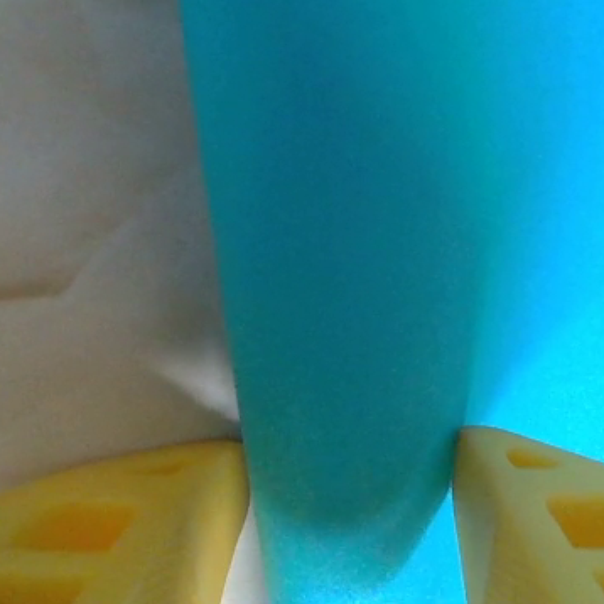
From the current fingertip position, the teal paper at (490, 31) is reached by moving 1.6 centimetres right, 5.8 centimetres up and 0.4 centimetres forward.
